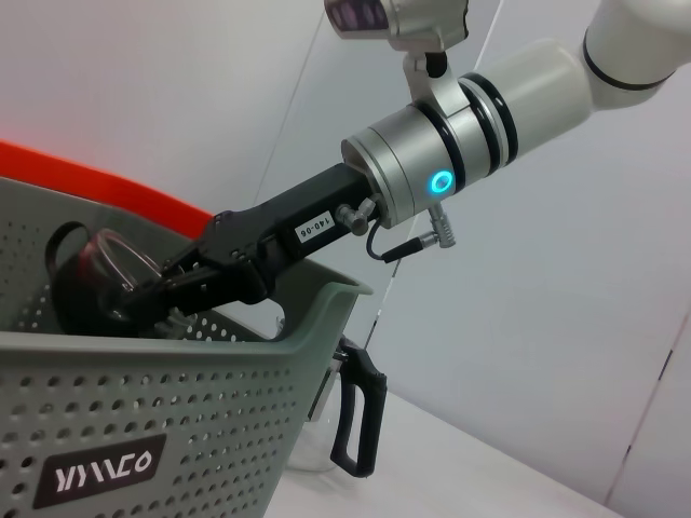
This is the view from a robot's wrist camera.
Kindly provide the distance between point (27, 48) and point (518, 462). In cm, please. Just about 76 cm.
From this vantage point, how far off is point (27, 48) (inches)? Its depth is about 17 in.
